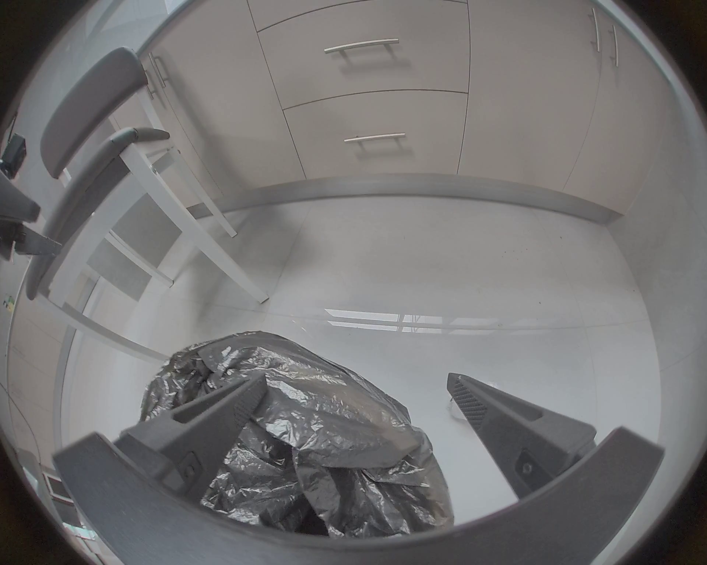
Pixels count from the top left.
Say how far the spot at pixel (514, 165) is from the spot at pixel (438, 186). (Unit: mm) approximately 246mm
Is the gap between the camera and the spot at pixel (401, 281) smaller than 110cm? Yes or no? yes
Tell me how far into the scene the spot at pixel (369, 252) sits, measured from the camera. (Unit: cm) approximately 50cm
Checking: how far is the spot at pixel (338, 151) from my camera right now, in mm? approximately 467mm
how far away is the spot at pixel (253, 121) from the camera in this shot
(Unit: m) approximately 0.39m
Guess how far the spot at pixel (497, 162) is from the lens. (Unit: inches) approximately 15in
